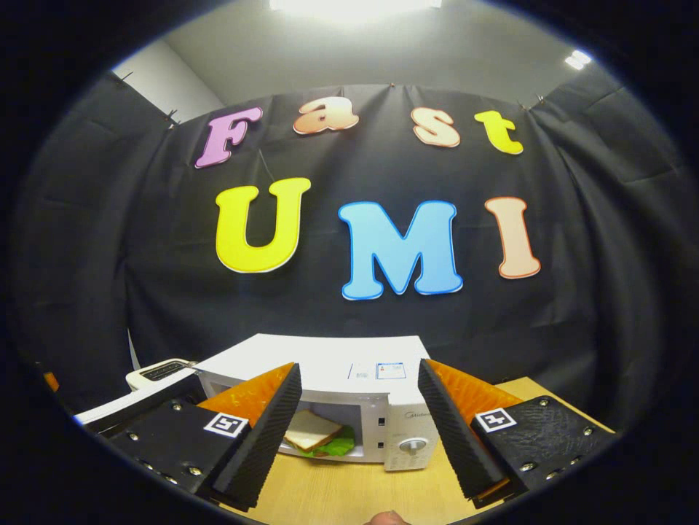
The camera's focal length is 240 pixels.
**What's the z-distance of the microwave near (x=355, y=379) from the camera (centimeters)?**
It's roughly 30.3 cm from the lens.

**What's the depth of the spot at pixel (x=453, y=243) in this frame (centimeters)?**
I'd estimate 62.2 cm.

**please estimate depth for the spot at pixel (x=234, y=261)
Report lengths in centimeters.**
63.4 cm.

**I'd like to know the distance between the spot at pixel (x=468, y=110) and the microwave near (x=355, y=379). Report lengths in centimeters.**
About 109.3 cm apart.

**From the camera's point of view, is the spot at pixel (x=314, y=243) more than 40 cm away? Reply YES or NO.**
YES

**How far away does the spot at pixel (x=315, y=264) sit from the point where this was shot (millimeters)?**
It's about 628 mm away.

